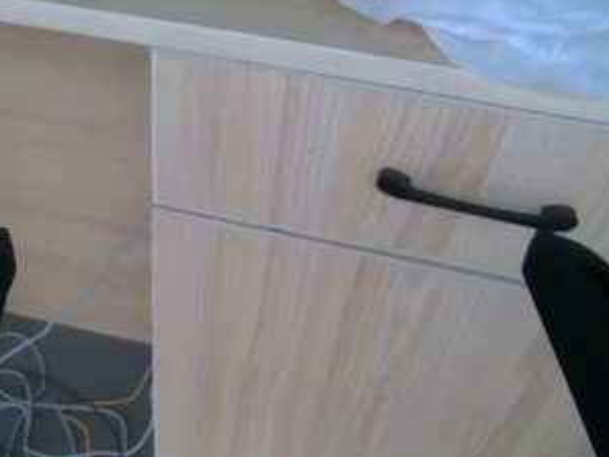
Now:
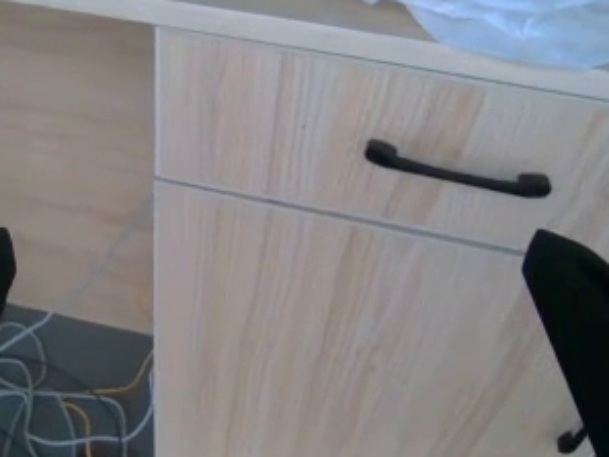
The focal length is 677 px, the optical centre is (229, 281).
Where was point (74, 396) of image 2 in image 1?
[74, 408]
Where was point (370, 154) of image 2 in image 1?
[382, 183]
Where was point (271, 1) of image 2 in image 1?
[276, 20]
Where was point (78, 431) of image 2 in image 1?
[78, 445]
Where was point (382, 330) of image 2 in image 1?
[393, 362]
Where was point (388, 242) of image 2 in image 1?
[400, 273]
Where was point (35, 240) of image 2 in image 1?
[34, 249]
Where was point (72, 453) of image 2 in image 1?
out of view
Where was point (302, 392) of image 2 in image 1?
[308, 421]
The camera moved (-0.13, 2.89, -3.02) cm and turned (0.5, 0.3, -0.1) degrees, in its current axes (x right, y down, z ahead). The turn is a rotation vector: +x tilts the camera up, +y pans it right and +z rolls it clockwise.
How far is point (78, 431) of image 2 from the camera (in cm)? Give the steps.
In image 1: (78, 445)
Lens distortion: small
Without the rotation = (78, 445) rotated by (-0.5, -0.3, 0.1) degrees = (74, 451)
Shift in y = 451 - 431 = 20 px
Pixels from centre = 451 - 281 = 170 px
Depth = (focal length · move down - pixels from centre · move ahead) / shift = (677 · 2.89 - 170 · (-3.02)) / 20 = (1956.53 - (-513.4)) / 20 = 2469.93 / 20 = 123.5 cm
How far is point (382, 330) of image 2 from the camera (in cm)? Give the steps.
In image 1: (393, 362)
Lens distortion: small
Without the rotation = (393, 362) rotated by (-0.5, -0.3, 0.1) degrees = (389, 368)
Shift in y = 368 - 330 = 38 px
Pixels from centre = 368 - 281 = 87 px
Depth = (focal length · move down - pixels from centre · move ahead) / shift = (677 · 2.89 - 87 · (-3.02)) / 38 = (1956.53 - (-262.74)) / 38 = 2219.27 / 38 = 58.4 cm
